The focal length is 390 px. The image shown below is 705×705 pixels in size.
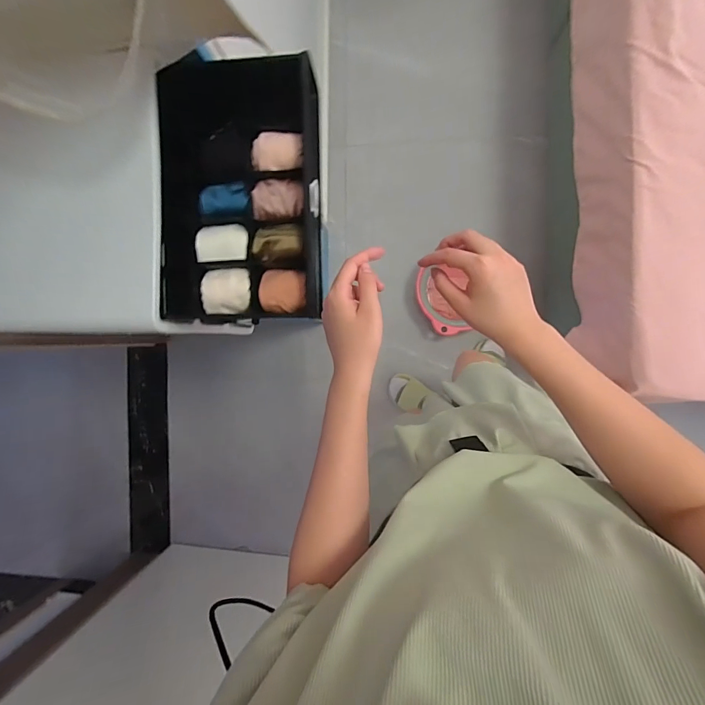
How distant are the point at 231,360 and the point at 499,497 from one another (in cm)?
138.3

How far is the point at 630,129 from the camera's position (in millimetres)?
740

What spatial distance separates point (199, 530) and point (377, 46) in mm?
1979

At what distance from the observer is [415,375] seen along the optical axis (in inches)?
54.51

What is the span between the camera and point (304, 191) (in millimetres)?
482

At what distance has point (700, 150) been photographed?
702mm

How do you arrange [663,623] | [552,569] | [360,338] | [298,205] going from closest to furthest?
[663,623] < [552,569] < [360,338] < [298,205]

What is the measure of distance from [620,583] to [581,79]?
111.3 centimetres

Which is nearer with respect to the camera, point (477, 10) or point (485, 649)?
point (485, 649)

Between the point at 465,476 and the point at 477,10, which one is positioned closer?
the point at 465,476

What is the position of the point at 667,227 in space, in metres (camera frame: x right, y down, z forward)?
(0.584, -0.232, 0.717)

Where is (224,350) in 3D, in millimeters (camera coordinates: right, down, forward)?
(-510, -7, 1545)

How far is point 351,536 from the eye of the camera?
35.5 cm

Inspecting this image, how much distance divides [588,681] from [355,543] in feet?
0.697

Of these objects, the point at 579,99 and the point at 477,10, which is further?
the point at 477,10

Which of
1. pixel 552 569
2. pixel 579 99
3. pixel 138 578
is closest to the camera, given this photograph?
pixel 552 569

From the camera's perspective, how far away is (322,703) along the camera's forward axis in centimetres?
20.5

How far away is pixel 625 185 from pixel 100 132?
905 millimetres

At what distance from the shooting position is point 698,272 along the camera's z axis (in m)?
0.727

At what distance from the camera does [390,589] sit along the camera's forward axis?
0.259m

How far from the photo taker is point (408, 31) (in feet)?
4.656

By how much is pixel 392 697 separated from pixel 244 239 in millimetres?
474

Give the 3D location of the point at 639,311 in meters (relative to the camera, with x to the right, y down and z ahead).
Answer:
(0.549, -0.078, 0.740)
